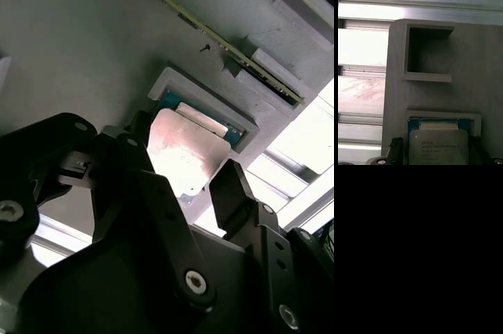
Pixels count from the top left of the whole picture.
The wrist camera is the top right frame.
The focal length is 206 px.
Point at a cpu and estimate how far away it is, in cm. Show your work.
Position in the image: (438, 155)
Edges: (408, 149), (468, 149)
Apparent size = 468 − 408 = 60 px
True size ≈ 4.2 cm
Distance = focal length × true size / apparent size = 206 × 4.2 / 60 = 14.4 cm
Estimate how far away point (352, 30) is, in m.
0.172
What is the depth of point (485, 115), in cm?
16.5
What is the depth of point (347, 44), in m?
0.172
